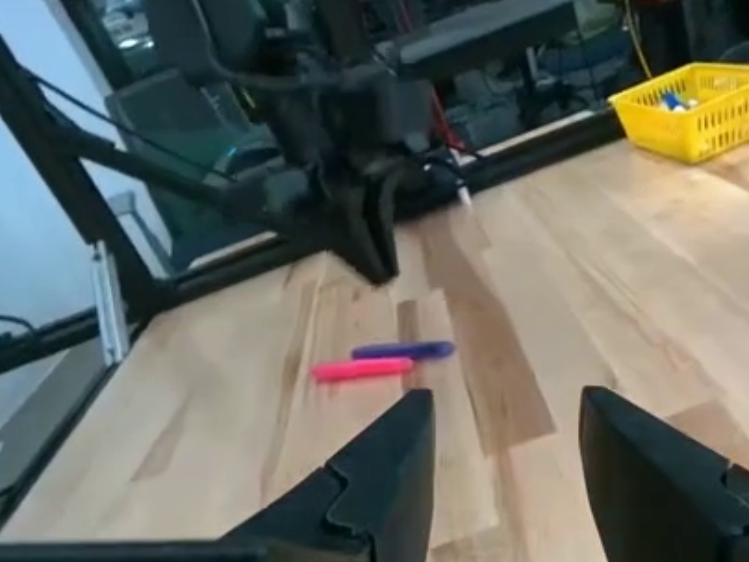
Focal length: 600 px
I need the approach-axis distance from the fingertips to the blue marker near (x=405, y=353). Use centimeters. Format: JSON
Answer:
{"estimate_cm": 31.9}
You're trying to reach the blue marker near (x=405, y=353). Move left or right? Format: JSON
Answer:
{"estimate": "left"}
